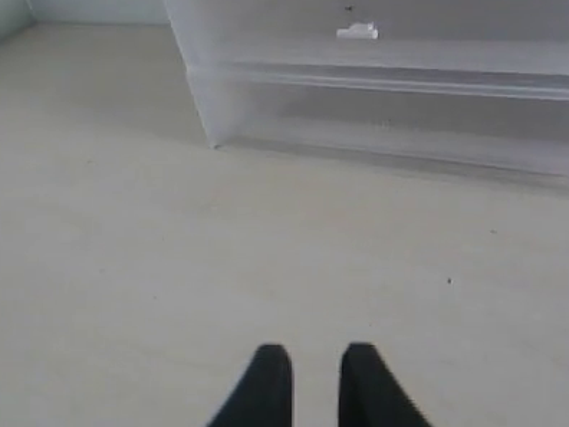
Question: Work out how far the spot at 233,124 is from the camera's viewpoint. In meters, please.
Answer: I'd estimate 0.610 m.

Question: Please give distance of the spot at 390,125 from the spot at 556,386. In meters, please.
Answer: Estimated: 0.248 m.

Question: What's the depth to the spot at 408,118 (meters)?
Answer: Approximately 0.506 m.

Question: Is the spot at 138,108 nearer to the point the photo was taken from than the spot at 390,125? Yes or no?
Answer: no

